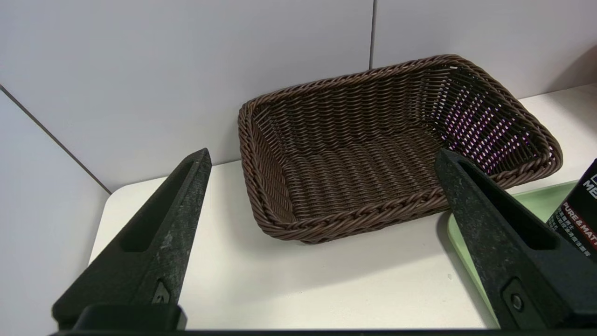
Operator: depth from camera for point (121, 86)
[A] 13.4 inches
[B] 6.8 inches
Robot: A
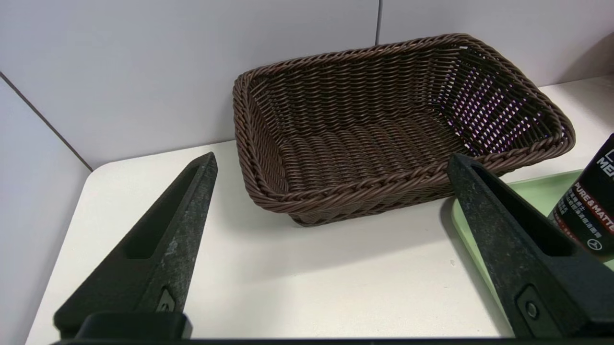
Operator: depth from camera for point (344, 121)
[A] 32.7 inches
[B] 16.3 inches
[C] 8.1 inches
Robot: B
